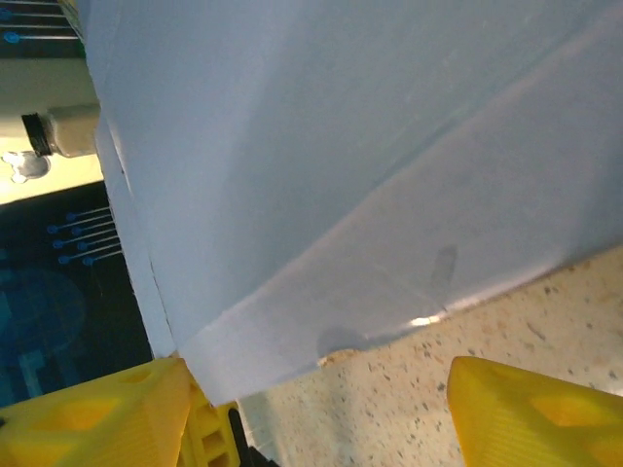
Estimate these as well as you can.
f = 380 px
If I drew a straight line from the surface at (352,405) to the surface at (57,254), how long would it be in inches?
It's about 30.0 inches.
Distance of the surface at (59,232) from the lens in inches?
Estimated at 30.7 inches.
What's the z-distance of the surface at (87,74) from the camera in inches?
It's 17.8 inches away.
